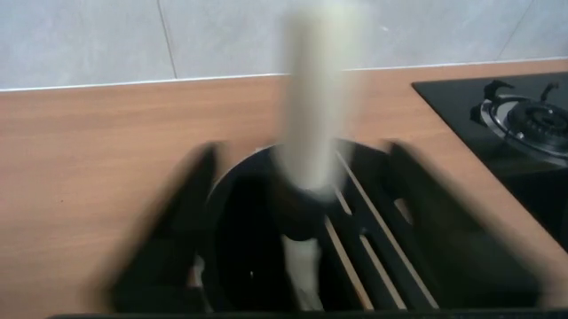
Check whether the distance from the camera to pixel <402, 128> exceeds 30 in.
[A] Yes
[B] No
[B] No

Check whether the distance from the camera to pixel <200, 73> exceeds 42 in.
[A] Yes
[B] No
[B] No

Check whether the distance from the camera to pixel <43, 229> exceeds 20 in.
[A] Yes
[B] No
[B] No

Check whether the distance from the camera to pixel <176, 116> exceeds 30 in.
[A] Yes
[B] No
[B] No

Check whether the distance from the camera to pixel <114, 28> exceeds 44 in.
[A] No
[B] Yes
[A] No

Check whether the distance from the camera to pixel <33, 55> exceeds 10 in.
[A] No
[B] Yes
[B] Yes

